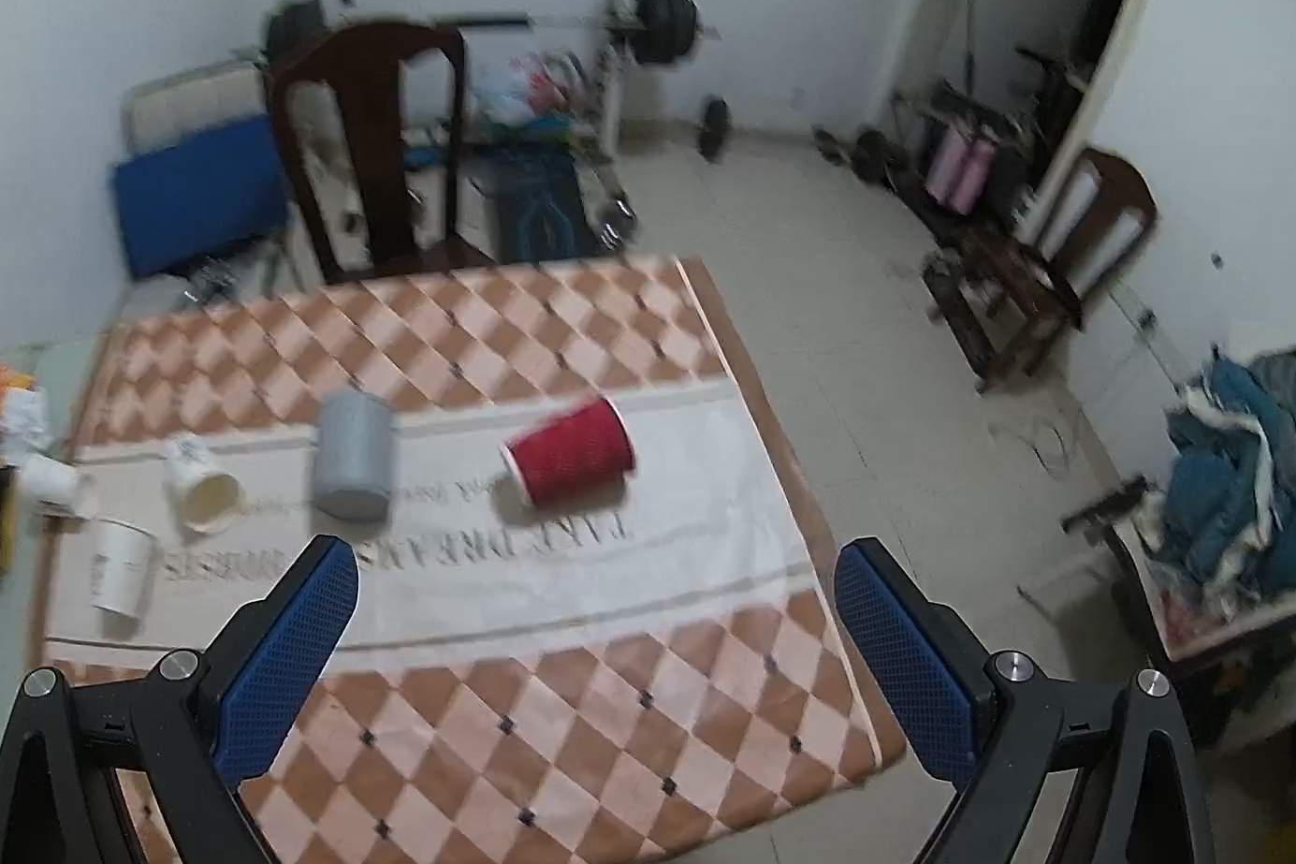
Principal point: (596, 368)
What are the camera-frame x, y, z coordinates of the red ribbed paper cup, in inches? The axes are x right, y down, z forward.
[-0.5, 2.7, 20.4]
